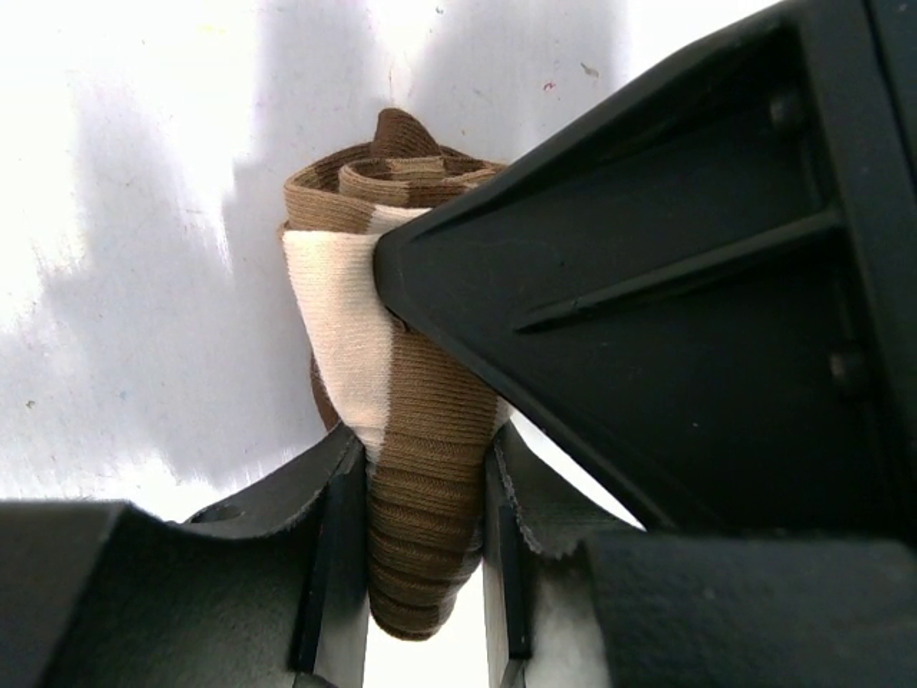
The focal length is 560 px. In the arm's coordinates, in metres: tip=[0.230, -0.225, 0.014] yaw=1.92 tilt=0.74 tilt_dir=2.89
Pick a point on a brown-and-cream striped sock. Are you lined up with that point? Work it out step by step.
Brown-and-cream striped sock: at (416, 473)
Going straight down, the gripper lands at: (417, 400)
Error right in the picture ≈ -0.022 m
Error up in the picture ≈ 0.008 m, after correcting for the viewing angle (in raw pixels, the point is below the landing spot)
Picture right, in the arm's axes = (cos(yaw), sin(yaw)) = (cos(1.92), sin(1.92)) = (-0.342, 0.940)
Picture up, in the arm's axes = (-sin(yaw), cos(yaw)) = (-0.940, -0.342)
Move = error right * picture right + error up * picture up = -0.022 * (-0.342, 0.940) + 0.008 * (-0.940, -0.342) = (0.000, -0.023) m
Target = tip + move = (0.230, -0.225) + (0.000, -0.023) = (0.230, -0.248) m
Distance to move = sqrt(0.000^2 + (-0.023)^2) = 0.023 m
Lined up (within 0.02 m)? 0.023 >= 0.02, so no
